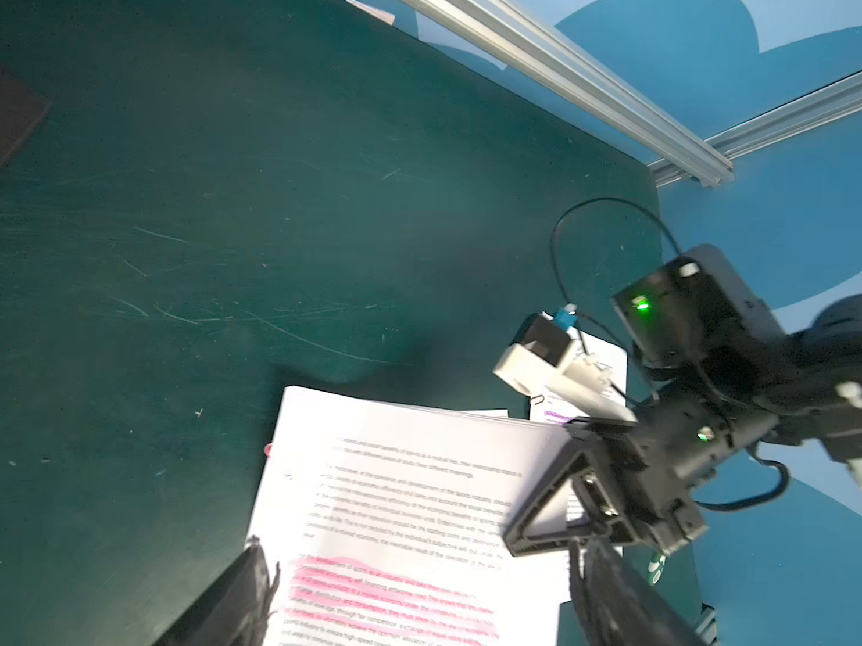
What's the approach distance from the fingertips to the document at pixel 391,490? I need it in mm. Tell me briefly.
About 121 mm.

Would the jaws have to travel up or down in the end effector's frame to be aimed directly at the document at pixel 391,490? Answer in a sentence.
It's down.

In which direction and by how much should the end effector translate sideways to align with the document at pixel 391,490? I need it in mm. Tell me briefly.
Approximately 21 mm left.

